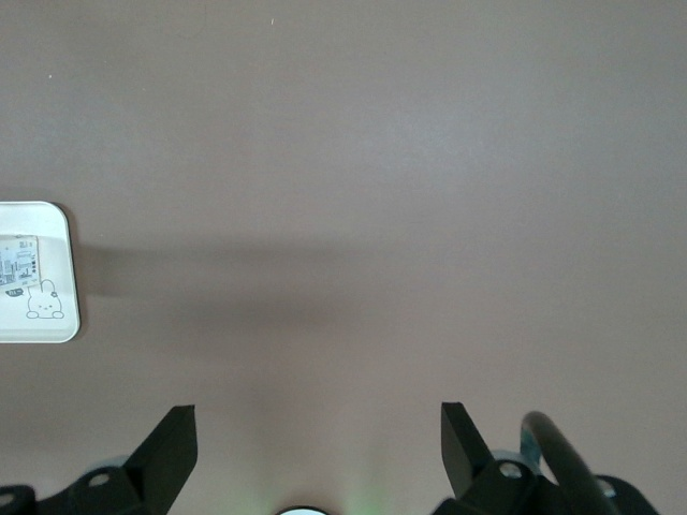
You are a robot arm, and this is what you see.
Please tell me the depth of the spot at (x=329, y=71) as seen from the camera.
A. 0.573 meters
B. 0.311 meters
A. 0.573 meters
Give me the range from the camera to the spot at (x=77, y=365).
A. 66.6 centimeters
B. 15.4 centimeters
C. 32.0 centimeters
A. 66.6 centimeters
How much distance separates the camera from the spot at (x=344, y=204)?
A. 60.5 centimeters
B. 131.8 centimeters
A. 60.5 centimeters
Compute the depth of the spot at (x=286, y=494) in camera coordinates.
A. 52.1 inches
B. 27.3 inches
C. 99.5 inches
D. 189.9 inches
B. 27.3 inches
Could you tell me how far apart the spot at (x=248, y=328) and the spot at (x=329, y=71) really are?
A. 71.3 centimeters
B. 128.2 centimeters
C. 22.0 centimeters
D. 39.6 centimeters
D. 39.6 centimeters
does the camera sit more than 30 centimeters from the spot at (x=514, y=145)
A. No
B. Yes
B. Yes
